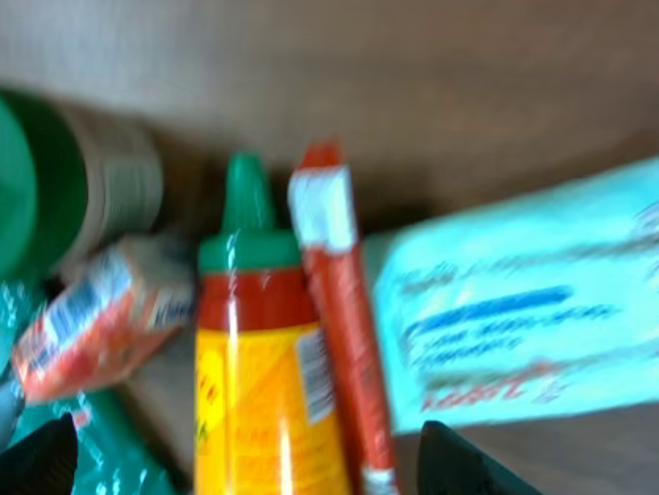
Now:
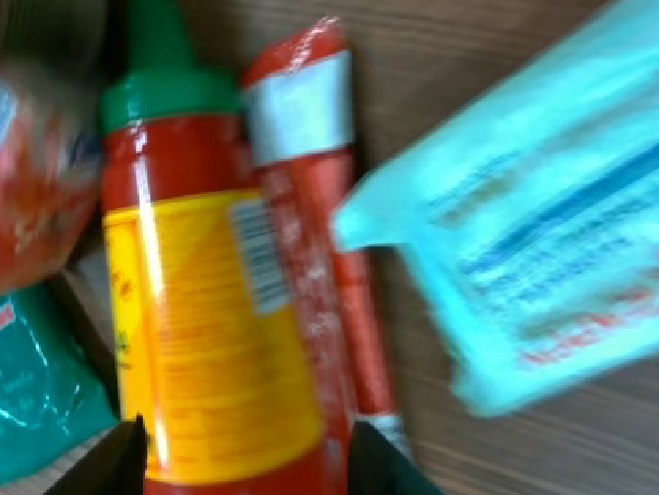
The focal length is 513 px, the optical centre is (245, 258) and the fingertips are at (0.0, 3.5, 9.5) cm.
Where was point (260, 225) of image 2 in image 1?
[316, 350]
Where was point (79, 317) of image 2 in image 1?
[141, 414]
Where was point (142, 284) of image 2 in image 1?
[226, 393]
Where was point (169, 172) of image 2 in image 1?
[253, 311]
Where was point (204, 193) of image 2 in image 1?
[278, 328]
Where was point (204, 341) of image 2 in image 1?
[269, 440]
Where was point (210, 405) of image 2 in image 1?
[268, 491]
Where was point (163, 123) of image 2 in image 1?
[251, 274]
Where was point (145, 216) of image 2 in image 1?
[232, 343]
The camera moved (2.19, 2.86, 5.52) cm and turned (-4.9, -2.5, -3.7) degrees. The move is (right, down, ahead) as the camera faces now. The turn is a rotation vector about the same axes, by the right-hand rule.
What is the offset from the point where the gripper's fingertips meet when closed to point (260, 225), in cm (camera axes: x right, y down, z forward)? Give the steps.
Same point in image 1: (316, 350)
Lens distortion: small
With the camera's turn undone = (316, 350) rotated by (4.9, 2.5, 3.7) degrees = (333, 311)
Disparity in y = 311 − 225 = 86 px
Pixels from centre = 311 − 258 = 53 px
Depth = (focal length × move down − pixels from centre × move ahead) ÷ disparity = (513 × 2.86 − 53 × 5.52) ÷ 86 = (1467.18 − 292.56) ÷ 86 = 1174.62 ÷ 86 = 13.7 cm
Right of the camera = (x − centre x) × depth ÷ focal length = (260 − 245) × 13.7 ÷ 513 = 0.4 cm
Down from the camera = (y − centre y) × depth ÷ focal length = (225 − 258) × 13.7 ÷ 513 = -0.9 cm
Offset = (right, down, depth) − fingertips = (0.4, -0.9, 13.7) − (0.0, 3.5, 9.5) = (0.4, -4.4, 4.2) cm
Would the fingertips close on that exact spot? no
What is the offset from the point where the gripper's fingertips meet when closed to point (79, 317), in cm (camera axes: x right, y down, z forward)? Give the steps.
Same point in image 1: (141, 414)
Lens distortion: small
With the camera's turn undone = (141, 414) rotated by (4.9, 2.5, 3.7) degrees = (158, 360)
Disparity in x = 158 − 79 = 79 px
Pixels from centre = 158 − 245 = -87 px
Depth = (focal length × move right − pixels from centre × move ahead) ÷ disparity = (513 × 2.19 − (-87) × 5.52) ÷ 79 = (1123.47 − (-480.24)) ÷ 79 = 1603.71 ÷ 79 = 20.3 cm
Right of the camera = (x − centre x) × depth ÷ focal length = (79 − 245) × 20.3 ÷ 513 = -6.6 cm
Down from the camera = (y − centre y) × depth ÷ focal length = (317 − 258) × 20.3 ÷ 513 = 2.3 cm
Offset = (right, down, depth) − fingertips = (-6.6, 2.3, 20.3) − (0.0, 3.5, 9.5) = (-6.6, -1.2, 10.8) cm
Would the fingertips close on that exact spot? no
